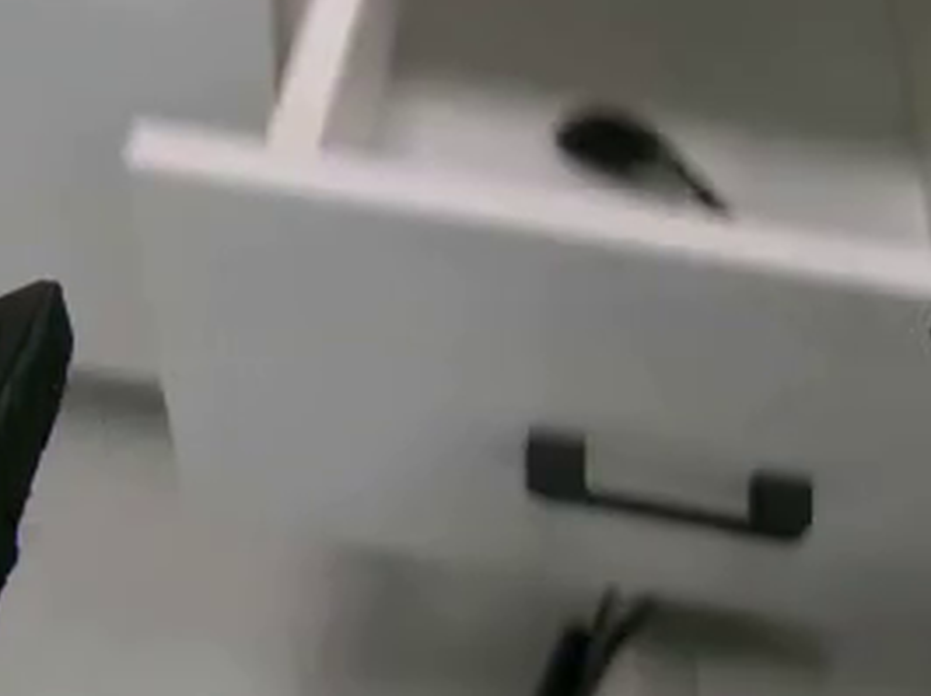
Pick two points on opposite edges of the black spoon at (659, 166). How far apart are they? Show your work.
True size ≈ 8.7 cm
Endpoints: (564, 119), (720, 197)
Size in the image = √((720 - 564)² + (197 - 119)²) = 174 px
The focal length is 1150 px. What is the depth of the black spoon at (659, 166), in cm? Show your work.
Depth = focal length × true size / size in the image = 1150 × 8.7 / 174 = 57.5 cm
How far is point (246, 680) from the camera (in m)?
0.749
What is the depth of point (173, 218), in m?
0.335
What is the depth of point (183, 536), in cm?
79.4
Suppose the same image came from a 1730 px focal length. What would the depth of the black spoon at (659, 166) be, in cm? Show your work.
Depth = focal length × true size / size in the image = 1730 × 8.7 / 174 = 86.5 cm
